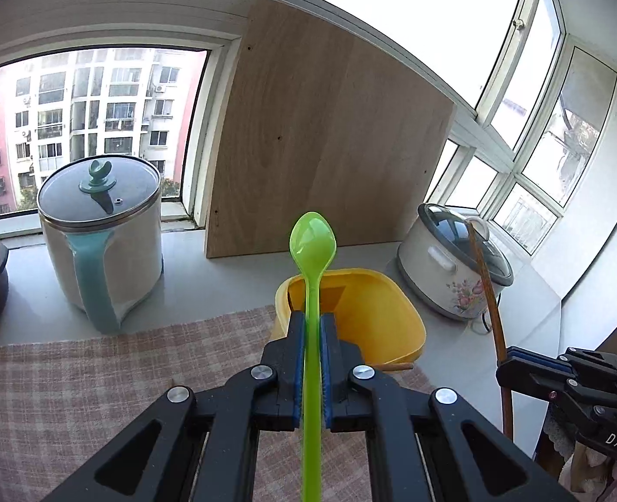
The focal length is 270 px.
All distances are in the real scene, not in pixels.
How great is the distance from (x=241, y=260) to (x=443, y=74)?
29.52 inches

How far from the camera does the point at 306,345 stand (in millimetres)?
110

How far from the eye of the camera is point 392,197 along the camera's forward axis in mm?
592

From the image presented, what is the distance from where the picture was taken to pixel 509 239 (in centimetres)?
131.9

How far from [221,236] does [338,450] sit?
34.9 cm

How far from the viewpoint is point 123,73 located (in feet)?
0.872

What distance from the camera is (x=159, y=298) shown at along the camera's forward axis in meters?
0.326

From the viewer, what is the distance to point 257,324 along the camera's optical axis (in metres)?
0.353

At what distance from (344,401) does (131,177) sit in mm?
327

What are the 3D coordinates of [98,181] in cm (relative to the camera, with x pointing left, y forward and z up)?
(23.8, 22.6, 7.9)

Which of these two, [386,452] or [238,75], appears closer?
[386,452]

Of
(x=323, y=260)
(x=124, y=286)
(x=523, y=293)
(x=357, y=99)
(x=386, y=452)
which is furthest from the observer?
(x=523, y=293)

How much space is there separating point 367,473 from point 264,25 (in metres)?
0.571

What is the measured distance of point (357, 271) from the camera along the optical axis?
0.952 ft

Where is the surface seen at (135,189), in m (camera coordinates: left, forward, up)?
(0.194, 0.250, 0.069)

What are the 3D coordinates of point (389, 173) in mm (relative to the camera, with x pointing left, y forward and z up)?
(-173, 539, 166)

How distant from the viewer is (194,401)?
6.4cm

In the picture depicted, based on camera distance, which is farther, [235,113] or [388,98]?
[388,98]

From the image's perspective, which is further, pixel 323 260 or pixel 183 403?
pixel 323 260

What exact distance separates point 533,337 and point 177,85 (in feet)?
3.656

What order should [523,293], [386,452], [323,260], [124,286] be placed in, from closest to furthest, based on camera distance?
[386,452], [323,260], [124,286], [523,293]

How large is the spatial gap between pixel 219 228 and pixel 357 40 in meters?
0.381

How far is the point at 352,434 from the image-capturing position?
0.880 ft
